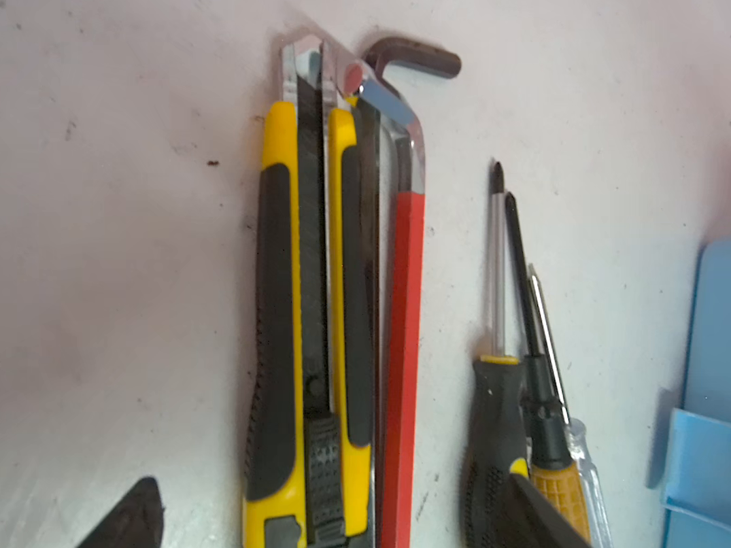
1. Would shifting the dark hex key at (417,58) to the right, in the camera's view, reduce its clearance from the yellow-and-black utility knife at (305,341)? Return JSON.
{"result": "no"}
2. If the yellow-and-black utility knife at (305,341) were nudged slightly leftward in the image, would it get farther sideways from the dark hex key at (417,58)? Return JSON.
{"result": "yes"}
